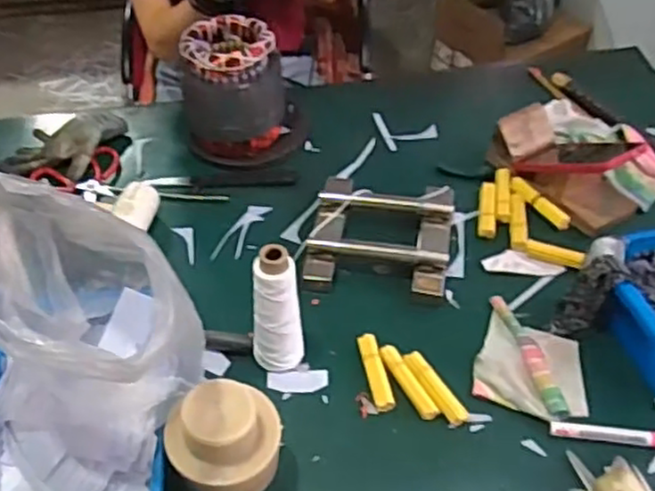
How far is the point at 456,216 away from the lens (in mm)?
1006

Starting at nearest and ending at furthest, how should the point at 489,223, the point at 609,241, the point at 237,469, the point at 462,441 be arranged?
the point at 237,469 < the point at 462,441 < the point at 609,241 < the point at 489,223

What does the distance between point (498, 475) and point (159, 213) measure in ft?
1.886

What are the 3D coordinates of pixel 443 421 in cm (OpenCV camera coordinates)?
(12.6, 19.8, 77.4)

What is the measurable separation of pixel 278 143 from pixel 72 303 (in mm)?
502

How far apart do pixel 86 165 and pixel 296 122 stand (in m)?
0.340

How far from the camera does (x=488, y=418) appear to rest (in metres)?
0.778

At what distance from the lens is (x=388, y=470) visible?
73.5cm

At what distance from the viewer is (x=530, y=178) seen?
102.8 cm

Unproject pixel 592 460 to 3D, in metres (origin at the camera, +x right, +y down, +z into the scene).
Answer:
(0.274, 0.227, 0.741)

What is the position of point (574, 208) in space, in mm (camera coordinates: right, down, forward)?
(327, -44, 991)

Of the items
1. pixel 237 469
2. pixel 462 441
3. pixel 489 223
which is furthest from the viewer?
pixel 489 223

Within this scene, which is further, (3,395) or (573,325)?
(573,325)

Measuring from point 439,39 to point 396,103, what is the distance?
123.2 cm

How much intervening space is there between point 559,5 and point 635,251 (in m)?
1.949

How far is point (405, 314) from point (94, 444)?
0.415m

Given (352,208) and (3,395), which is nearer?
(3,395)

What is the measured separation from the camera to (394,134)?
45.35 inches

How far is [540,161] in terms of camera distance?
1.078 meters

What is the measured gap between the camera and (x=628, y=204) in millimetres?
1010

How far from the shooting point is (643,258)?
865mm

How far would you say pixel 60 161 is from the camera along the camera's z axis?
1.078 metres

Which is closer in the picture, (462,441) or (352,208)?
(462,441)
